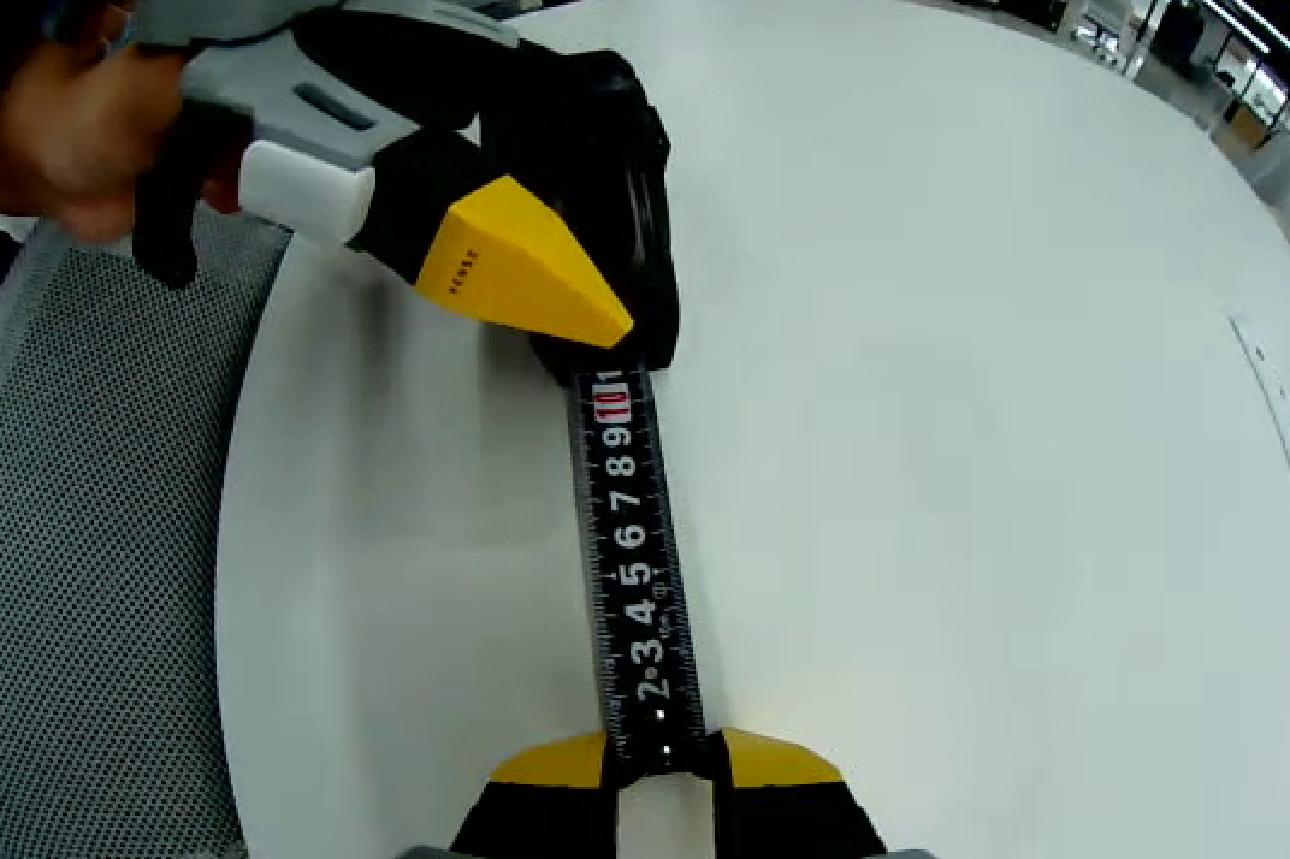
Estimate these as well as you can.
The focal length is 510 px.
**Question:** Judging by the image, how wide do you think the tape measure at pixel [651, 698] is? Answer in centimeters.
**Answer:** 2.2

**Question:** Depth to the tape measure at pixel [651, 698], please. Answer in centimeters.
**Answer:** 11.3

